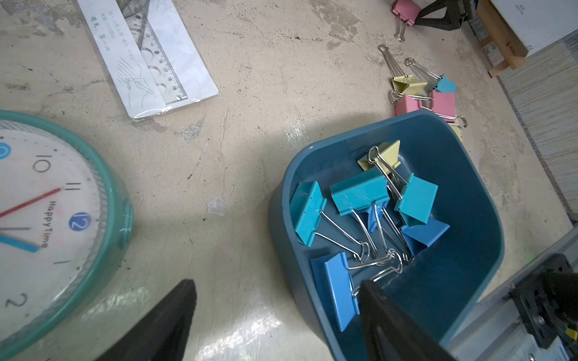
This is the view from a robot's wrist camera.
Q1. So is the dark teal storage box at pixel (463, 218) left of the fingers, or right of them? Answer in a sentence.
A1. In the photo, the dark teal storage box at pixel (463, 218) is found to the right of the gripper.

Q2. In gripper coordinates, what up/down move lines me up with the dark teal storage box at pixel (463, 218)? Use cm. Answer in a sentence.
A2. In the gripper's frame, the vertical correction needed to align with the dark teal storage box at pixel (463, 218) is 6.5 cm down.

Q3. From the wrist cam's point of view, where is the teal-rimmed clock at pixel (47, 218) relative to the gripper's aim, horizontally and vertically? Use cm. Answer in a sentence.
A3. Pointing the fingers straight at the teal-rimmed clock at pixel (47, 218) calls for a shift of 12.4 cm left and 2.2 cm up.

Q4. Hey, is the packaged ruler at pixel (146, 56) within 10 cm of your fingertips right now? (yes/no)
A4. No.

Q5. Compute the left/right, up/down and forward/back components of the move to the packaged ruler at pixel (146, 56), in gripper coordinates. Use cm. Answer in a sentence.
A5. The hand-frame displacement from the fingertips to the packaged ruler at pixel (146, 56) is 11.9 cm left, 9.6 cm up and 13.9 cm forward.

